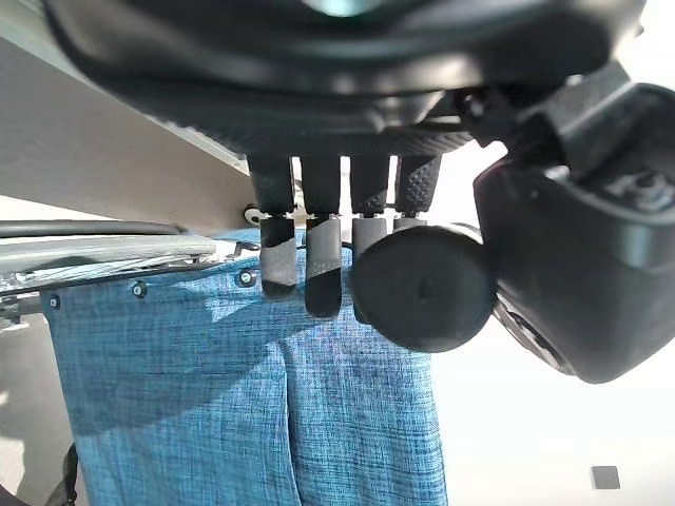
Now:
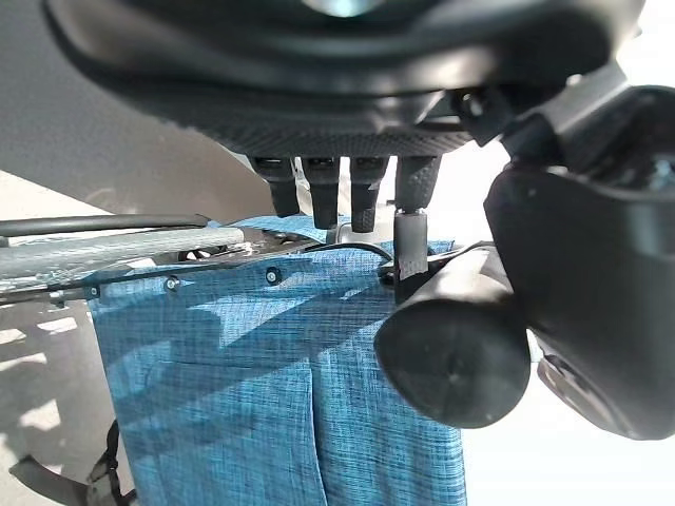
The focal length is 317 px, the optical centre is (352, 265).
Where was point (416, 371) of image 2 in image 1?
on the gripper
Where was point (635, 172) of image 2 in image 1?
on the gripper
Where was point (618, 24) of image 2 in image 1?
on the gripper
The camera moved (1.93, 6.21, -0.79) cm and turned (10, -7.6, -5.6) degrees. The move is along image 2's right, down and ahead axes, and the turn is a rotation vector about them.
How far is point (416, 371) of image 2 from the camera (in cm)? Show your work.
Match in image 1: it moves with the camera, so can't triangulate
Depth by eye ≈ 8.0 cm
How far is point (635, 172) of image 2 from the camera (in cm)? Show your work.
Match in image 1: it moves with the camera, so can't triangulate
Depth by eye ≈ 4.6 cm
